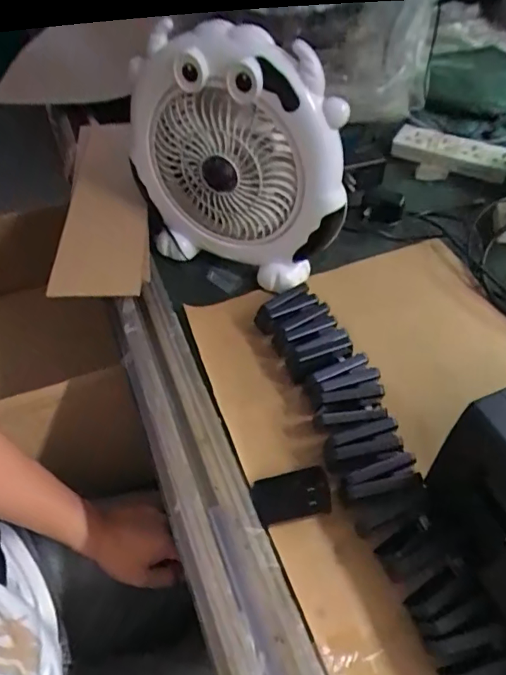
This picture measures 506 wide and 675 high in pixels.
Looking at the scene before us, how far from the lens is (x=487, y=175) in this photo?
2.417 ft

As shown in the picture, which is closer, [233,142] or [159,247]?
[233,142]

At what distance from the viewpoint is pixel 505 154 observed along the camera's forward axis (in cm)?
70.8

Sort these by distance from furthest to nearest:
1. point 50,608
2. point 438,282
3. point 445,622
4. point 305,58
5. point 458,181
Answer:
1. point 458,181
2. point 438,282
3. point 50,608
4. point 305,58
5. point 445,622

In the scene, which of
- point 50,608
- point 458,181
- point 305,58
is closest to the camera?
point 305,58

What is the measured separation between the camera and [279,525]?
1.432ft

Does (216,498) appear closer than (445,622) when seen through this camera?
No

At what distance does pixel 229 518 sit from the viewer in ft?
1.425

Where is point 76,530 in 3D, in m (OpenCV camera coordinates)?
(-0.185, 0.201, 0.524)

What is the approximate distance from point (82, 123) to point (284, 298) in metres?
0.478

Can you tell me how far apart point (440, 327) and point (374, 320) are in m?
0.083

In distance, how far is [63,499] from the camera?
1.690ft

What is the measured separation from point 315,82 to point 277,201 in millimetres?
124

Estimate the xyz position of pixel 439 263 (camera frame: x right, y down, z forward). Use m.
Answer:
(0.232, -0.093, 0.625)

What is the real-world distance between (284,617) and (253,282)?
1.230 feet

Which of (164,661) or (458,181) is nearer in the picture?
(164,661)

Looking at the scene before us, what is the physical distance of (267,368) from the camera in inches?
21.65

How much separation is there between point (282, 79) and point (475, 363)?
41.4cm

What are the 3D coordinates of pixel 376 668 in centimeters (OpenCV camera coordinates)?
(9.3, 25.0, 37.9)

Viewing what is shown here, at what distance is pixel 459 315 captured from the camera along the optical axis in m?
0.610

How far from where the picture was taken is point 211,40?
465 mm

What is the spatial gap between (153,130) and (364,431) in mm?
391

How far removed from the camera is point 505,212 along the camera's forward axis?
64.1 cm
